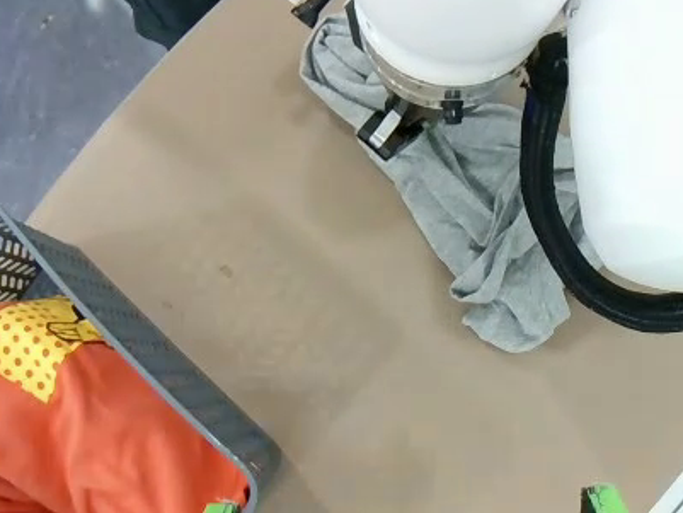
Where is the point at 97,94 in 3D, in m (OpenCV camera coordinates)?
(-0.651, -0.435, 1.521)

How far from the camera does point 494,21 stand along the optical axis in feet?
0.66

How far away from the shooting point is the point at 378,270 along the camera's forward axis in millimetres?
499

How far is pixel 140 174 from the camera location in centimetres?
53.4

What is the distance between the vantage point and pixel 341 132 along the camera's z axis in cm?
51.8

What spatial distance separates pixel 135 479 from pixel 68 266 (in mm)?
169

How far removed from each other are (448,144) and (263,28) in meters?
0.21

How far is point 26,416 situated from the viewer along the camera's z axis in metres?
0.41

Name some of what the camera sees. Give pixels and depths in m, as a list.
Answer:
- grey shirt [489, 227]: 0.465 m
- orange T-shirt [34, 430]: 0.414 m

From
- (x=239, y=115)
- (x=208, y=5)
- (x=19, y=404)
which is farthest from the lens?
(x=208, y=5)

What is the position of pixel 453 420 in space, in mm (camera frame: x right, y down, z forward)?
(89, 131, 477)

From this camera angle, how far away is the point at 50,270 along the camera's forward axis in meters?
0.40

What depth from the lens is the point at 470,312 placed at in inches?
18.78

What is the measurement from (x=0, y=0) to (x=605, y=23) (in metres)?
2.01

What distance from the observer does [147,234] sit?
1.725 ft

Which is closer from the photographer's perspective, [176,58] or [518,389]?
[518,389]

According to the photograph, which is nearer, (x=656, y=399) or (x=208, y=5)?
(x=656, y=399)

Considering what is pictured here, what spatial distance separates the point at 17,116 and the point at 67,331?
1.39m
